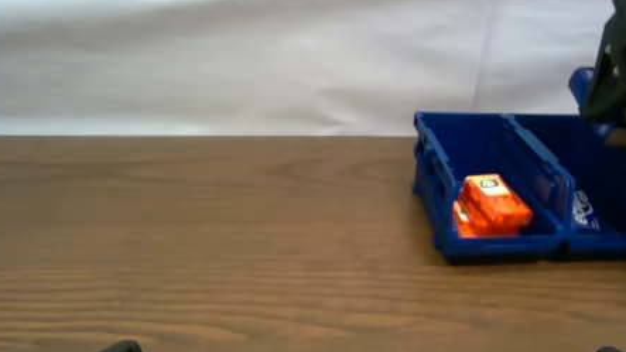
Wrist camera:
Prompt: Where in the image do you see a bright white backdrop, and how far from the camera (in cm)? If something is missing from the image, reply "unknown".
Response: <198, 34>, 55.9 cm

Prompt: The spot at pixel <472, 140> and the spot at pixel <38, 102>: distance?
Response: 51.9 cm

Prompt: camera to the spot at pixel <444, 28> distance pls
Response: 54.3 cm

